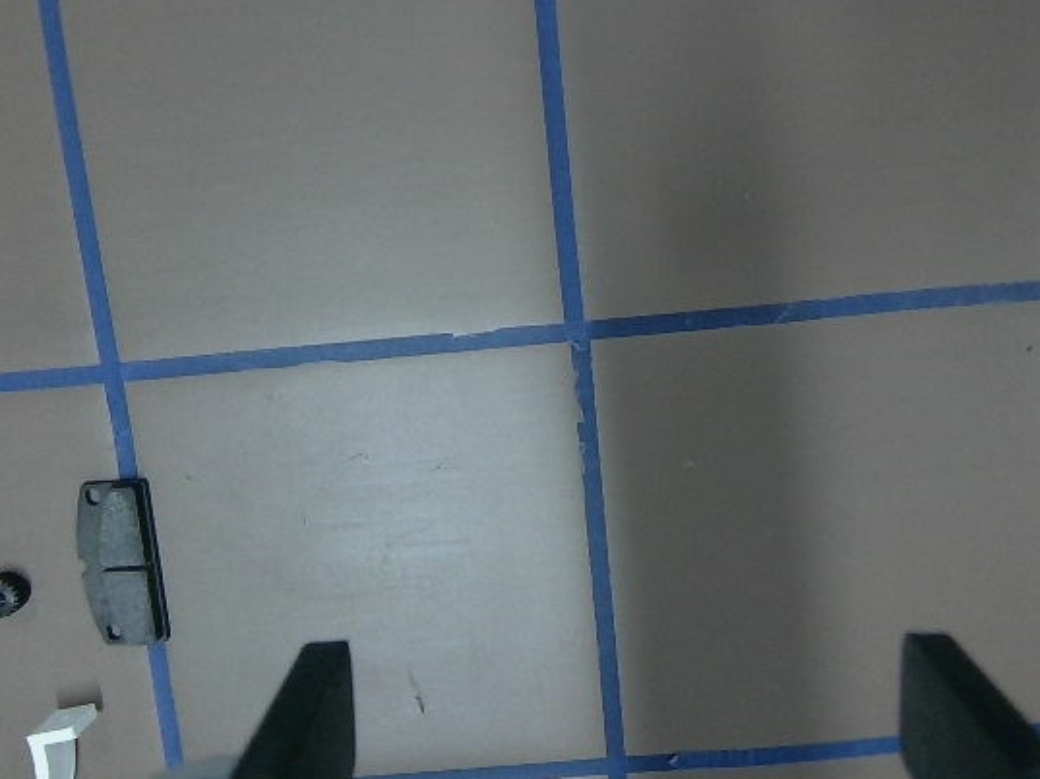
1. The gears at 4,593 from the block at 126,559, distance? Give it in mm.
76 mm
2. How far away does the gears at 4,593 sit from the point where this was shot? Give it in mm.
476 mm
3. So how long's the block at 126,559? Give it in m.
0.09 m
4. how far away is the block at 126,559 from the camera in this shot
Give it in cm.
46 cm
